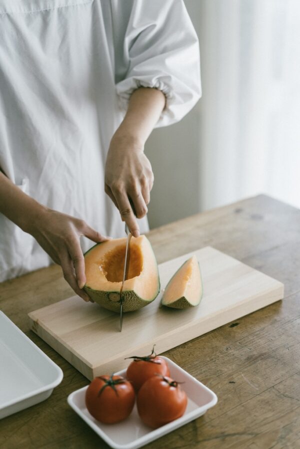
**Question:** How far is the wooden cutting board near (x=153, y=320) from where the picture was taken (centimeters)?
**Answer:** Close to 133.9 cm.

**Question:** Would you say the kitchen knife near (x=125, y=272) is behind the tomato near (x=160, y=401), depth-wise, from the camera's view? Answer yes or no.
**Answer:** Yes.

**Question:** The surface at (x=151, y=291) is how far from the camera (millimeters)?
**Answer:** Roughly 1347 mm.

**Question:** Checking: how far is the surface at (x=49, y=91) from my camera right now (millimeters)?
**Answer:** Looks like 1549 mm.

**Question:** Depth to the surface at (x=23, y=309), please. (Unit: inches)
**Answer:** 56.5 in or so.

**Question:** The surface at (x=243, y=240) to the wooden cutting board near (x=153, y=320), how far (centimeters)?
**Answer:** Approximately 37.9 cm.

